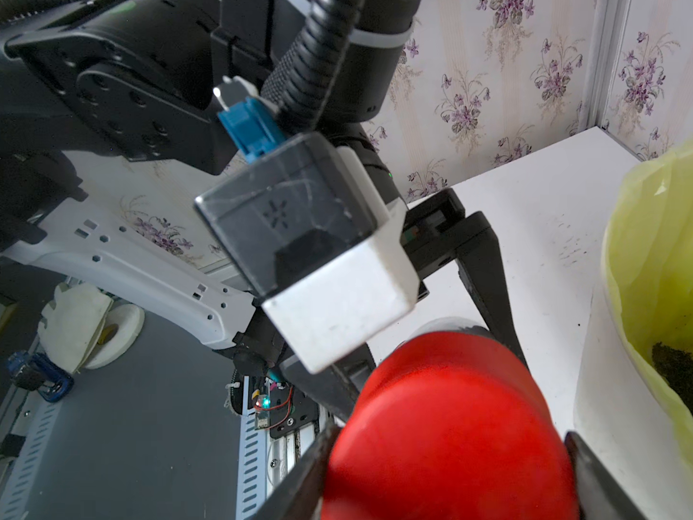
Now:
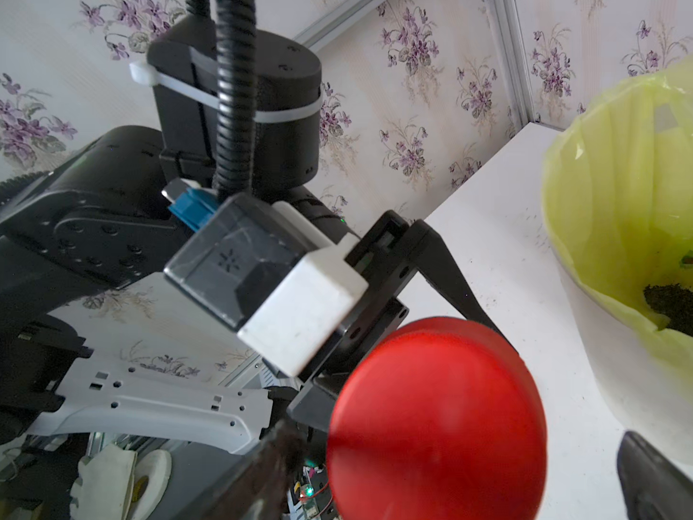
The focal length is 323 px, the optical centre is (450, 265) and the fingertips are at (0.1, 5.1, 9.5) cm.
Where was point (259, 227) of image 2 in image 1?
[326, 185]
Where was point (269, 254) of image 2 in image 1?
[328, 222]
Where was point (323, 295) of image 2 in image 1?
[377, 292]
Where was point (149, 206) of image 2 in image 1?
[187, 88]
